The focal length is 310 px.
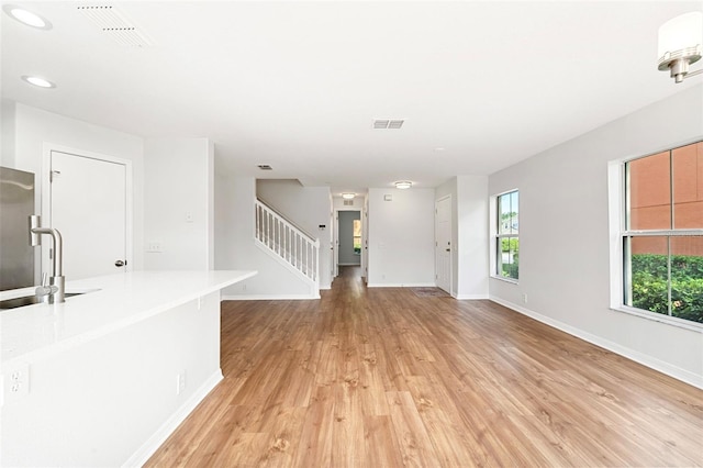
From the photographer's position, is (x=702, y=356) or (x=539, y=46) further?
(x=702, y=356)

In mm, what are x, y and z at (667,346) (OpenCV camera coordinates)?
(2797, 997, 2754)

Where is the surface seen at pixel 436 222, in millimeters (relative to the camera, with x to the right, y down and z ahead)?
(2066, -280, 7547)

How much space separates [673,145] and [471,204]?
3.38 metres

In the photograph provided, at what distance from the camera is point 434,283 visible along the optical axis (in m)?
7.66

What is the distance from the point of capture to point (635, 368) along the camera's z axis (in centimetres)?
287

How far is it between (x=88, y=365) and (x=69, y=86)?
2318mm

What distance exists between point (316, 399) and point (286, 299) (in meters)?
3.98

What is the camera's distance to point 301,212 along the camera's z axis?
761cm

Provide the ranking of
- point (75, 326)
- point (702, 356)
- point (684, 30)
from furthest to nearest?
point (702, 356), point (684, 30), point (75, 326)

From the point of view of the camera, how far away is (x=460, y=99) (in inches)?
107

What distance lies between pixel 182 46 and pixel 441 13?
157 centimetres

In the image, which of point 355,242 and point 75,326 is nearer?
point 75,326

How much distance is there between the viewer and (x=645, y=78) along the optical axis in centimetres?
239

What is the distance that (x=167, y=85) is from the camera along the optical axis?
96.5 inches

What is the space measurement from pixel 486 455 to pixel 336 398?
109 centimetres

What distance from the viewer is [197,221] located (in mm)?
3814

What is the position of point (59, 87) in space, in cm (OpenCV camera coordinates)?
(-235, -118, 251)

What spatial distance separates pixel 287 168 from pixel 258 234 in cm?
174

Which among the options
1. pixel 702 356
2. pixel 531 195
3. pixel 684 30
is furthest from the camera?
pixel 531 195

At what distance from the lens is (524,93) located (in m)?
2.62

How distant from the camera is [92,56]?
2074mm

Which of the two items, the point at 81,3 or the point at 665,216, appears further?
the point at 665,216
